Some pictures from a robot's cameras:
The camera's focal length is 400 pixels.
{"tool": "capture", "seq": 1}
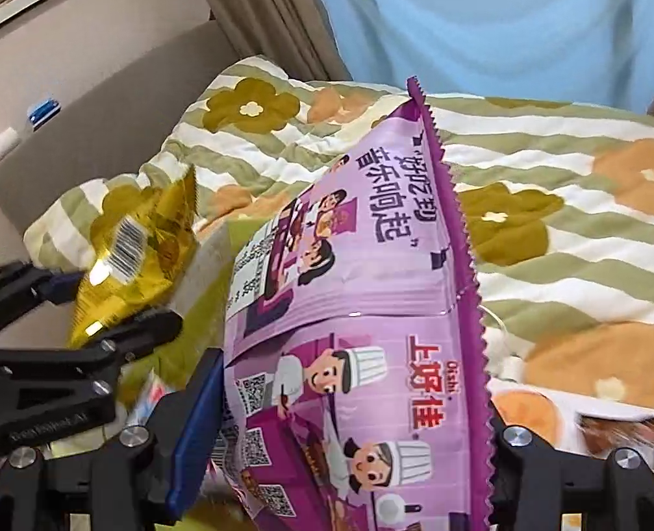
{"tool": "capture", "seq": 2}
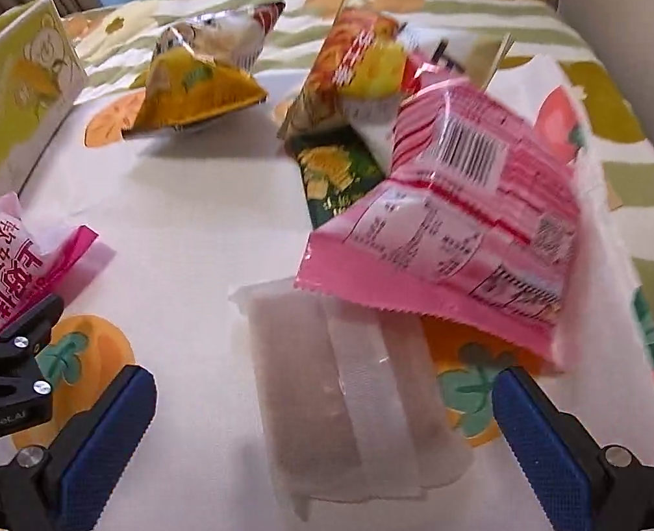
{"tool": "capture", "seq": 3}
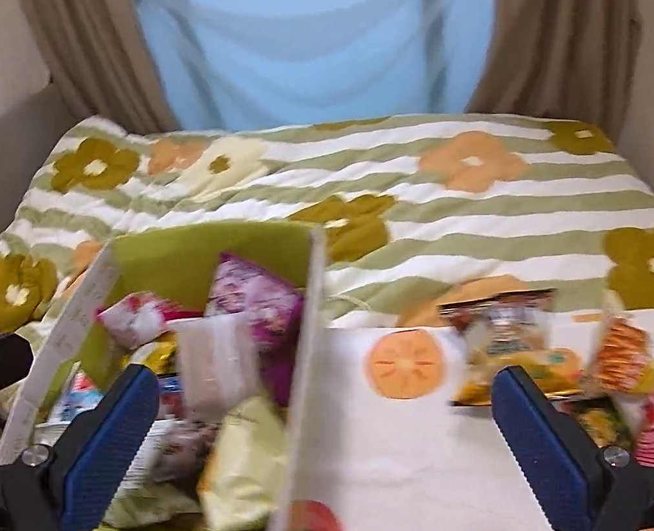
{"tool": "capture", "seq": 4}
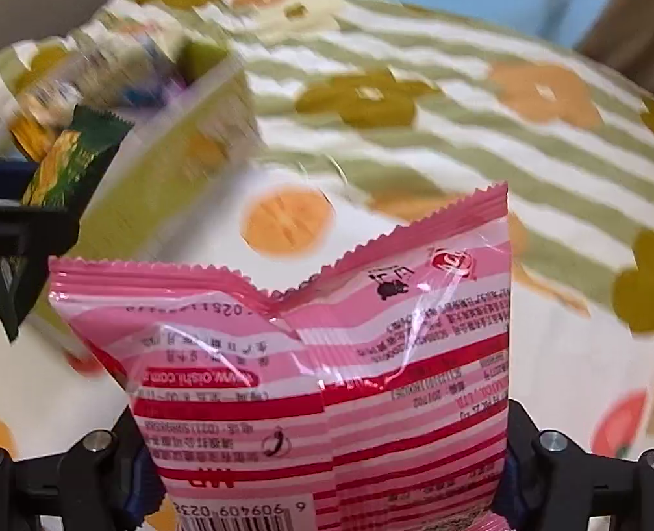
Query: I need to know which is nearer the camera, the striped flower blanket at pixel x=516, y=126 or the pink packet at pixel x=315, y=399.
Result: The pink packet
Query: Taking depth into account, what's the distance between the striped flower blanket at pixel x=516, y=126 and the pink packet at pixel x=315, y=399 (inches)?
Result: 31 inches
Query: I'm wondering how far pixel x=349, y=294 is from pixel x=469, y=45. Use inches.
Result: 40 inches
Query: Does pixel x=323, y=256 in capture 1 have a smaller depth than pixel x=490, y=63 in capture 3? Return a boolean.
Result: True
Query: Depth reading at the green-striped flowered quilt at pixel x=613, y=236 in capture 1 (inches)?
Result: 24 inches
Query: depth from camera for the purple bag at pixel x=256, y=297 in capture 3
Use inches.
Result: 14 inches
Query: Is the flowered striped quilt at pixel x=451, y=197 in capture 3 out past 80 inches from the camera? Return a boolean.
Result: False
